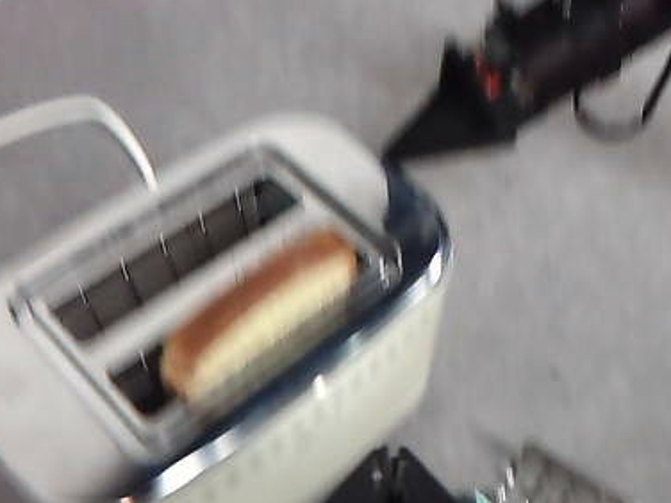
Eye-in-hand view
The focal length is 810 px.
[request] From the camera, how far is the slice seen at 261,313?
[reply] 15.0 in.
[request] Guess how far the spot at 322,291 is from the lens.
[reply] 15.9 in.
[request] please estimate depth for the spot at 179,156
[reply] 27.6 in.
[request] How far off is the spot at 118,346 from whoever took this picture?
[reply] 15.5 in.
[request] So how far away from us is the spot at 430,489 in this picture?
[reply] 4.4 in.
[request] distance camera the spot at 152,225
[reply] 17.3 in.
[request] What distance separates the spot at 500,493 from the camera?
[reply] 20.8 in.
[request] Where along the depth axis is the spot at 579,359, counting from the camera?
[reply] 23.2 in.
